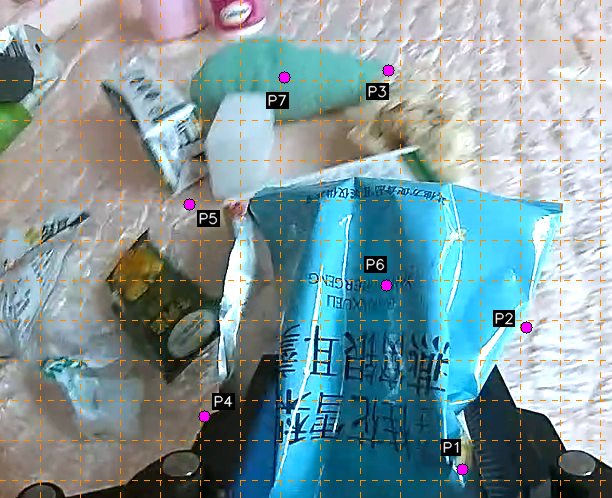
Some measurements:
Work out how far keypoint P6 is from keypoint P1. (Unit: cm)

approx. 4.0 centimetres

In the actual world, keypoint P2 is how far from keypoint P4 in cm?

approx. 14.1 centimetres

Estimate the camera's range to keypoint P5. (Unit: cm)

approx. 28.6 centimetres

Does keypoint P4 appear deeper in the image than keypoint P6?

yes

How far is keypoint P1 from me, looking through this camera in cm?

approx. 8.2 centimetres

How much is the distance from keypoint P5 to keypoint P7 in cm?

approx. 9.8 centimetres

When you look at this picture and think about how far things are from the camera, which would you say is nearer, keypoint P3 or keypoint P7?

keypoint P7

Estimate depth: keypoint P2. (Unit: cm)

approx. 19.4 centimetres

